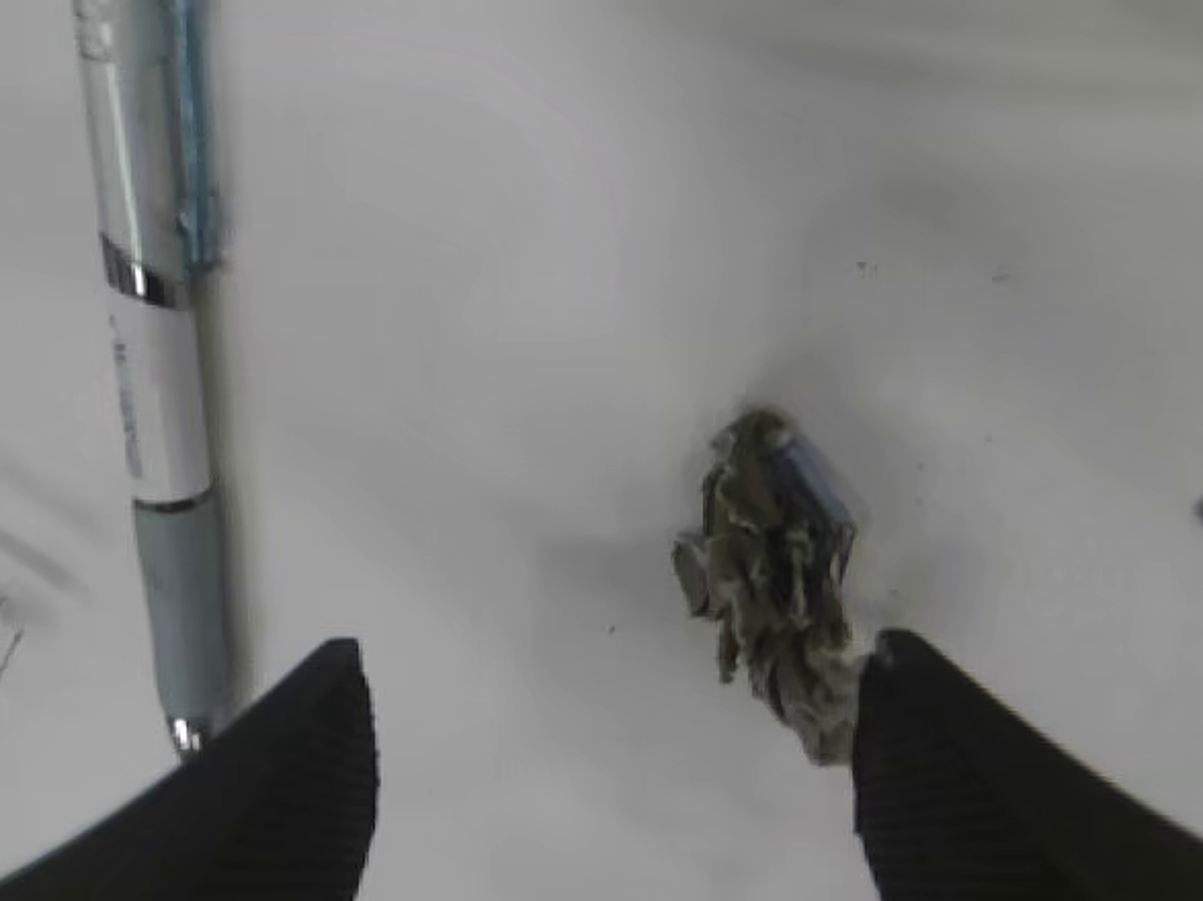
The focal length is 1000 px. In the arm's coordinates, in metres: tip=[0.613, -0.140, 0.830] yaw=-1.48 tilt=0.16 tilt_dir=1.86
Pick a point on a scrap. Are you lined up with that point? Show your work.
Scrap: pixel (775, 574)
Going straight down, the gripper lands at: (645, 504)
Gap right in the image ≈ 0.020 m
Gap up in the image ≈ -0.002 m
Image right, in the arm's axes = (cos(yaw), sin(yaw)) = (cos(-1.48), sin(-1.48)) = (0.091, -0.996)
Image up, in the arm's axes = (-sin(yaw), cos(yaw)) = (0.996, 0.091)
Move = gap right · image right + gap up · image up = 0.020 · (0.091, -0.996) + (-0.002) · (0.996, 0.091) = (0.000, -0.020) m
Target = tip + move = (0.613, -0.140) + (0.000, -0.020) = (0.613, -0.160) m
Length of the move = √(0.000² + (-0.020)²) = 0.02000 m
Lined up (within 0.02 m)? 0.02000 ≥ 0.02, so no
